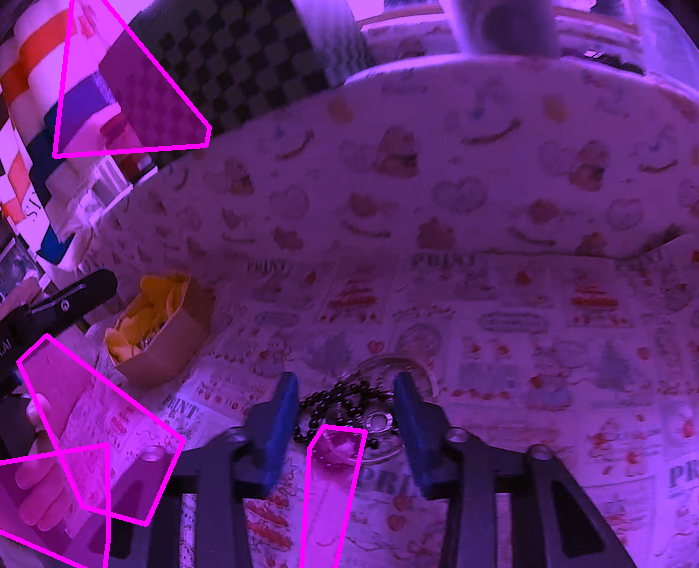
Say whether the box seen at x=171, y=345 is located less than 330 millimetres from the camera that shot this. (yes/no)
Yes
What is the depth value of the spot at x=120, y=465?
It's 143 millimetres away.
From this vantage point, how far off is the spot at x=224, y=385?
Looks like 187 millimetres.
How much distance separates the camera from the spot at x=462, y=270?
It's 204 millimetres away.
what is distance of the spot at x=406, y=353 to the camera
That's 164 millimetres.
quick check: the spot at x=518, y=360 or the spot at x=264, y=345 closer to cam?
The spot at x=518, y=360 is nearer.
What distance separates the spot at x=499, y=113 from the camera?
Depth: 133 millimetres.
